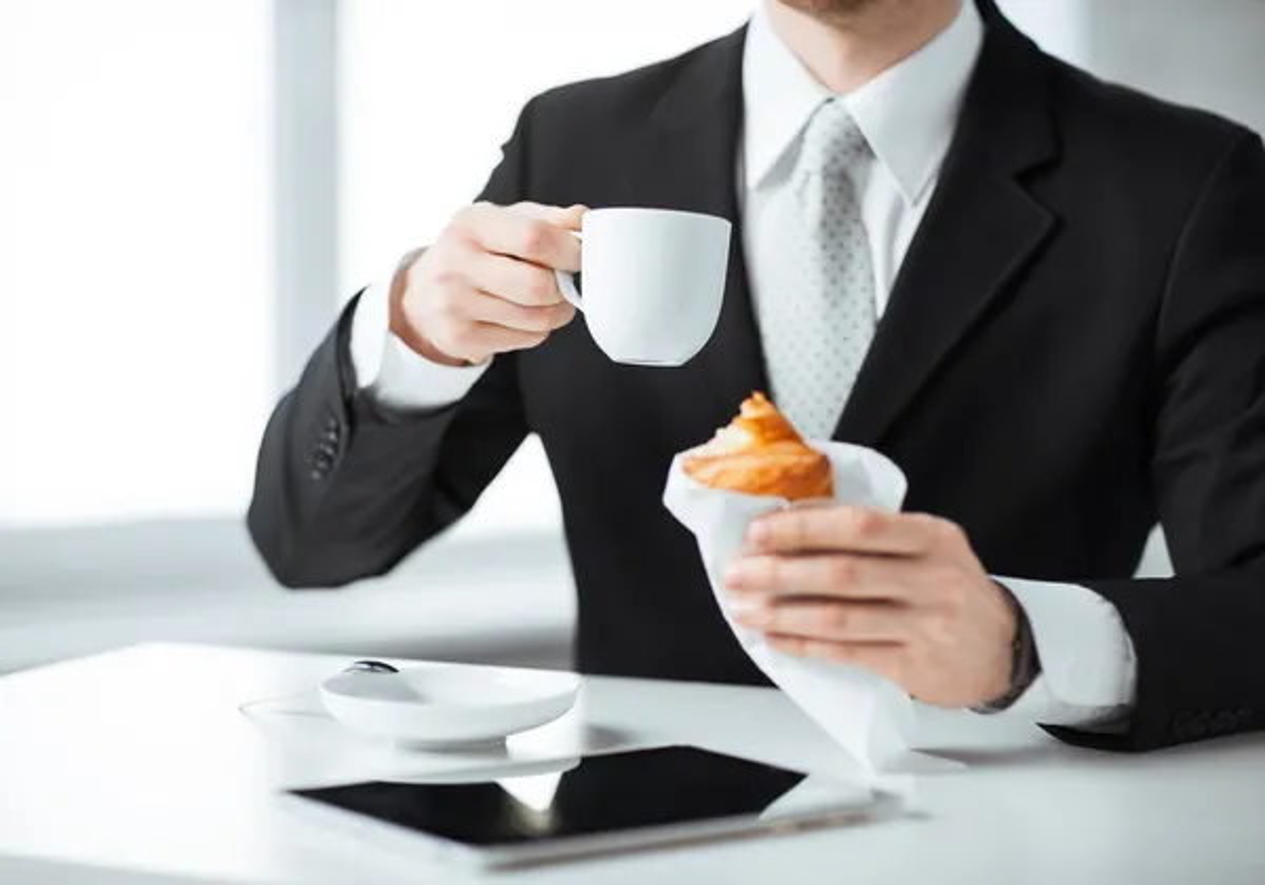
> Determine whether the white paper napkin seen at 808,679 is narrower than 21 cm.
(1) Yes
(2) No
1
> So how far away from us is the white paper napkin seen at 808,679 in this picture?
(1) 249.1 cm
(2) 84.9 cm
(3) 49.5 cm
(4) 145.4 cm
4
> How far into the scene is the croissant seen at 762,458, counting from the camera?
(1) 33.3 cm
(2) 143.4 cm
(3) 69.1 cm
2
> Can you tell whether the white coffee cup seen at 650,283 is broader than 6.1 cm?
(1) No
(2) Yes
2
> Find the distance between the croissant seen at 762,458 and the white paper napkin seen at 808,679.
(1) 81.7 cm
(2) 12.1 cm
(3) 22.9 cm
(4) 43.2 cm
2
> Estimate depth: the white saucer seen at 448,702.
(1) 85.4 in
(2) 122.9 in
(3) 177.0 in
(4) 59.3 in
4
